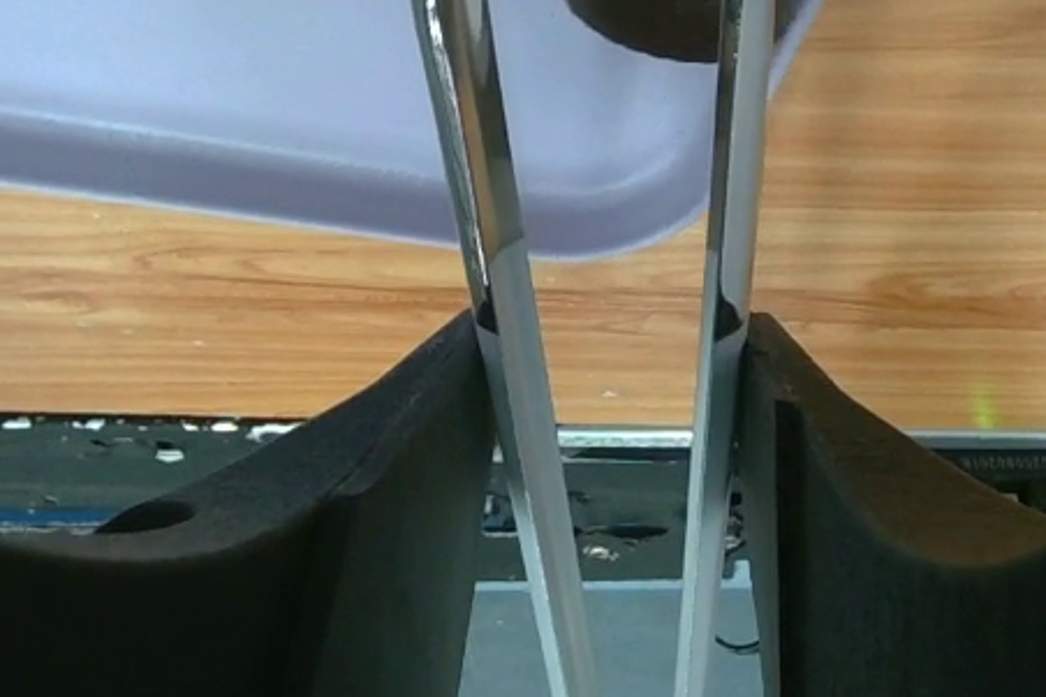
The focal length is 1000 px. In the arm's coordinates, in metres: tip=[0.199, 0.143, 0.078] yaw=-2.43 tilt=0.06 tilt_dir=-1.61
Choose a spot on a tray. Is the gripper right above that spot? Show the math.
Tray: pixel (158, 61)
Where the gripper would land: (614, 75)
Gap right in the picture ≈ -0.084 m
Gap up in the picture ≈ 0.007 m
Picture right, in the arm's axes = (cos(yaw), sin(yaw)) = (cos(-2.43), sin(-2.43)) = (-0.757, -0.653)
Picture up, in the arm's axes = (-sin(yaw), cos(yaw)) = (0.653, -0.757)
Move = gap right * picture right + gap up * picture up = -0.084 * (-0.757, -0.653) + 0.007 * (0.653, -0.757) = (0.068, 0.050) m
Goal = tip + move = (0.199, 0.143) + (0.068, 0.050) = (0.267, 0.193) m
Distance to move = sqrt(0.068^2 + 0.050^2) = 0.084 m
Lined up (within 0.02 m)? 0.084 >= 0.02, so no
